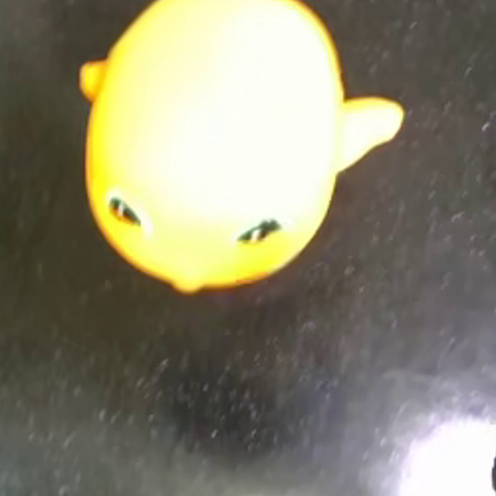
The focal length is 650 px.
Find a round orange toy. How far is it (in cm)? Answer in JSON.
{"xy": [227, 129], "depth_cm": 12.8}
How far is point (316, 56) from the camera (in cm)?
13.6
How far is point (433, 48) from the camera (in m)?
0.258
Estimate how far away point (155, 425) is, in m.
0.255
